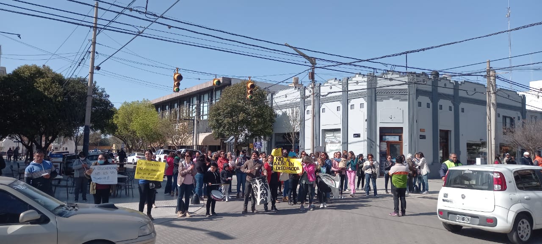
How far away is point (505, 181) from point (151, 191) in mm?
8192

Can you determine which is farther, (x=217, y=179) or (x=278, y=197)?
(x=278, y=197)

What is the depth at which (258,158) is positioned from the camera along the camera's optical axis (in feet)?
45.1

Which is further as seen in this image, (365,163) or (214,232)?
(365,163)

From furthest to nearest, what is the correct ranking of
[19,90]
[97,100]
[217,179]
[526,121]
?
1. [97,100]
2. [526,121]
3. [19,90]
4. [217,179]

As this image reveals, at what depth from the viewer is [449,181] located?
8547mm

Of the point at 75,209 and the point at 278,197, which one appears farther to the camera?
the point at 278,197

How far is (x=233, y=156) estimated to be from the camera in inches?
617

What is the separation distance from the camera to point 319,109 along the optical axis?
29422mm

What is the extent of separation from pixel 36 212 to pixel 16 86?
25724mm

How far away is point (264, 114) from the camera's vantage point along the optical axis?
107 feet

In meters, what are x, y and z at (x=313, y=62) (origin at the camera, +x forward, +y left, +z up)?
(18.92, -2.18, 3.02)

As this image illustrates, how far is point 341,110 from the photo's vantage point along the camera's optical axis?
27.8 metres

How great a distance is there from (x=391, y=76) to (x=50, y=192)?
22802mm

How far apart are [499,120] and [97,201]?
32277 mm

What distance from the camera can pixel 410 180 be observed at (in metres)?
16.9

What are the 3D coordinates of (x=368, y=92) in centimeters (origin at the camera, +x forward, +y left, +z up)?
(2628, -686, 211)

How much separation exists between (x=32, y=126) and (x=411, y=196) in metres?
26.7

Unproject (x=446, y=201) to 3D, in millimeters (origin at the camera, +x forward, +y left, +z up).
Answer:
(8406, -3961, -1801)

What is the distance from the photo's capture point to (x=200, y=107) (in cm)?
4625

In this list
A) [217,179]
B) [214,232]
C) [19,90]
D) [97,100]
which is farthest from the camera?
[97,100]

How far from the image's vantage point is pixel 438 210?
8.61 m

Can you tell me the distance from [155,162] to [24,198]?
195 inches
